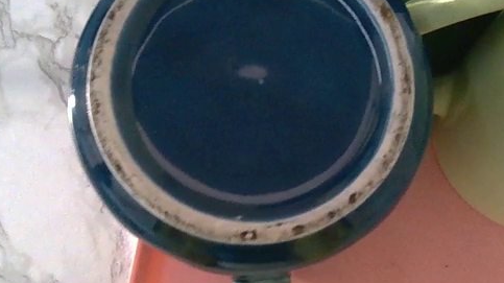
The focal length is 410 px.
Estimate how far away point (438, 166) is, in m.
0.165
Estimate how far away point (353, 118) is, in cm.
8.6
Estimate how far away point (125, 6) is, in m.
0.089
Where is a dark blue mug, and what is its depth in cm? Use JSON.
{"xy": [250, 102], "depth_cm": 8.8}
